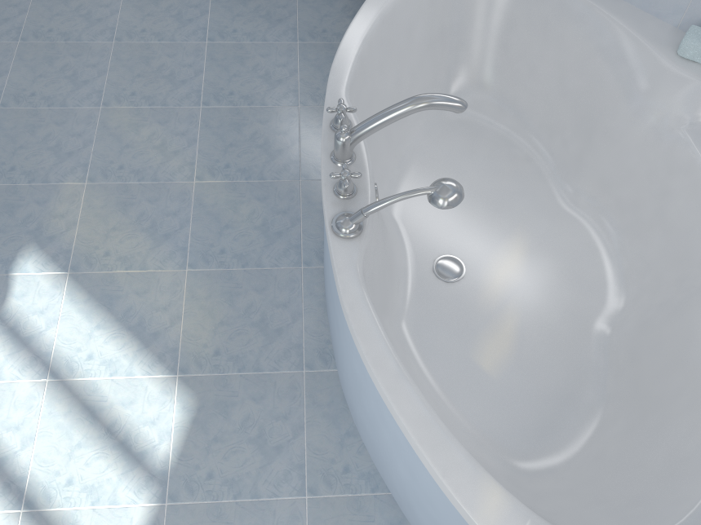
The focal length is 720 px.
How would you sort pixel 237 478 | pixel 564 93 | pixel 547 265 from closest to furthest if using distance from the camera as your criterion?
pixel 237 478 < pixel 547 265 < pixel 564 93

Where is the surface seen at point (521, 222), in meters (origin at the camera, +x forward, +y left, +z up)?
(2.22, -0.53, 0.12)

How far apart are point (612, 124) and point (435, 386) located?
953mm

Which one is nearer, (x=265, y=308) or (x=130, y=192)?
(x=265, y=308)

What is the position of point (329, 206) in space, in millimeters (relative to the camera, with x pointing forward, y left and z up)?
(1683, 49, 130)

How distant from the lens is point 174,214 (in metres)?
2.21

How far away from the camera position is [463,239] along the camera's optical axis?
7.13ft

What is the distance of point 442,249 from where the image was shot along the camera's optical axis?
215 centimetres

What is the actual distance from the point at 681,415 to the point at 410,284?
783 millimetres

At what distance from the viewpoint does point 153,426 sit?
1.84 m

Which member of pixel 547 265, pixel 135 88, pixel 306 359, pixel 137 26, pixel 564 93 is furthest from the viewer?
pixel 137 26

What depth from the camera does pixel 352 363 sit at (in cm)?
168

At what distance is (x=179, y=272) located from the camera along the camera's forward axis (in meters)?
2.10

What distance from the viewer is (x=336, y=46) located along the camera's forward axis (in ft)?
8.76

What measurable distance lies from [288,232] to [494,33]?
95 cm

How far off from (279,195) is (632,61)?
3.68 ft

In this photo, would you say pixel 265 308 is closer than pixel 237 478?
No

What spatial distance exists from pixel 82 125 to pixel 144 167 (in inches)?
11.4

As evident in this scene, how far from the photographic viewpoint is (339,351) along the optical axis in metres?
1.82

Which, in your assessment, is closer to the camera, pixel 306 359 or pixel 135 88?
pixel 306 359

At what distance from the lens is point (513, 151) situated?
2.38 meters

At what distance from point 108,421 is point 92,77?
1281mm

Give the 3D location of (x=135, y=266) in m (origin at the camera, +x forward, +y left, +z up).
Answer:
(2.10, 0.62, -0.01)
